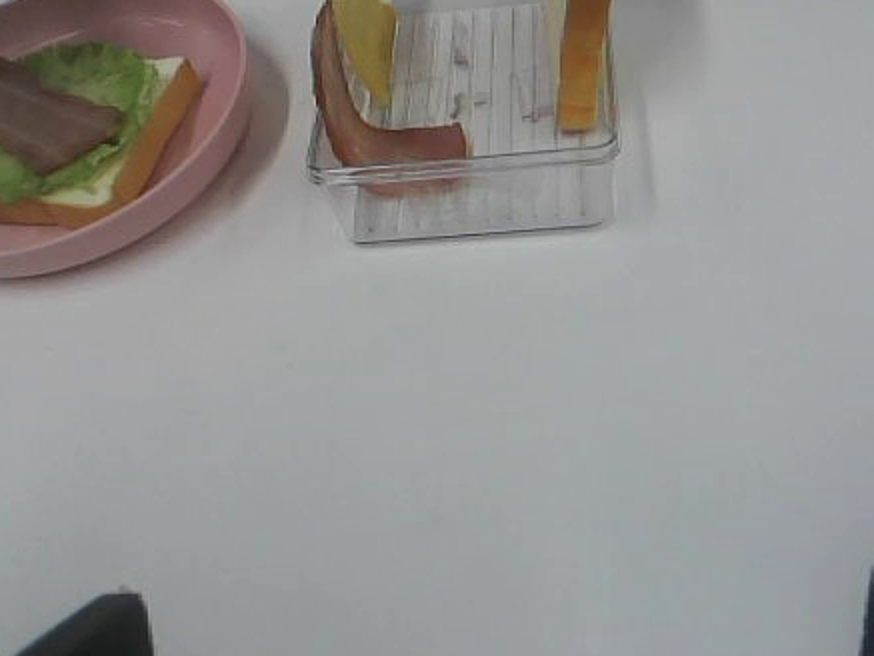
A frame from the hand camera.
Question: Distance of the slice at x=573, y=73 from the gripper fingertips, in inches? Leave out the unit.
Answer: 14.9

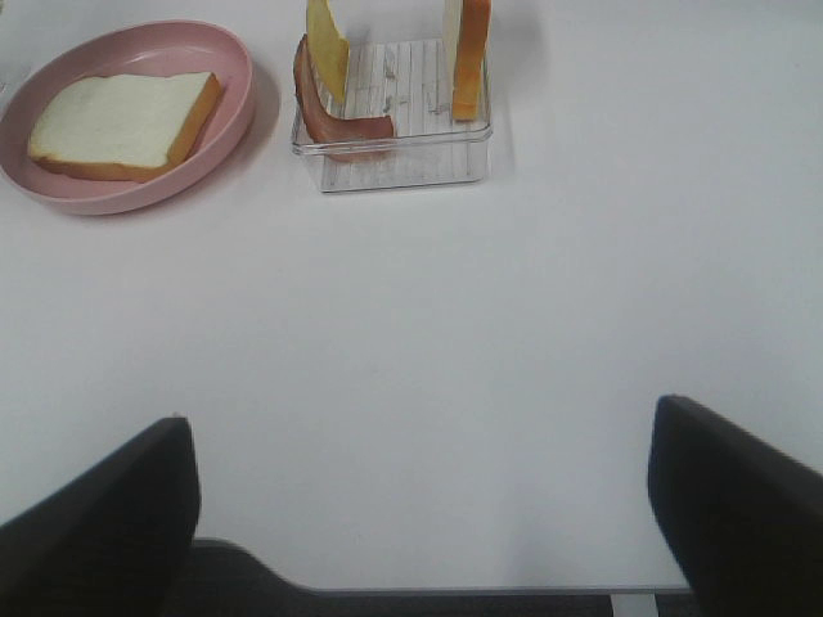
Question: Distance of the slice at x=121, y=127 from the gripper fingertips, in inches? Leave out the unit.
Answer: 17.7

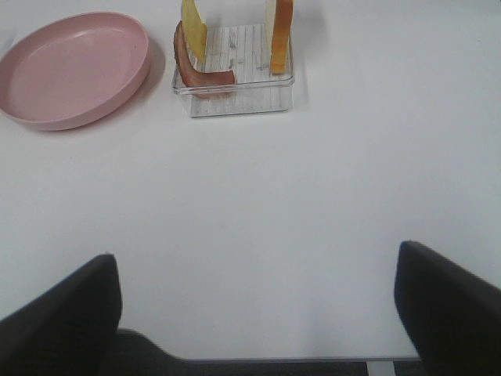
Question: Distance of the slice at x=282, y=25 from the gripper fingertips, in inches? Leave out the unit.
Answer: 14.4

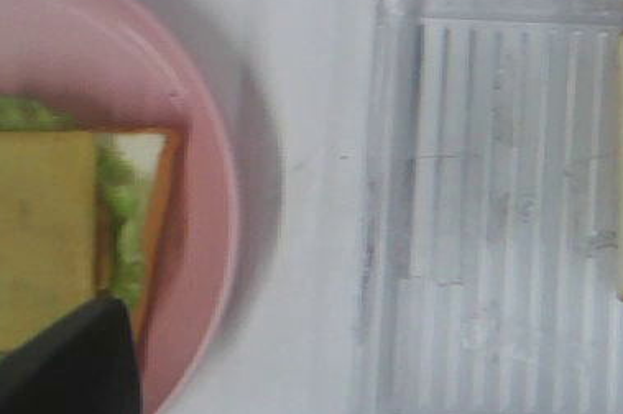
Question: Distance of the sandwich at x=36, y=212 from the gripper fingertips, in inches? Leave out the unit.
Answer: 9.5

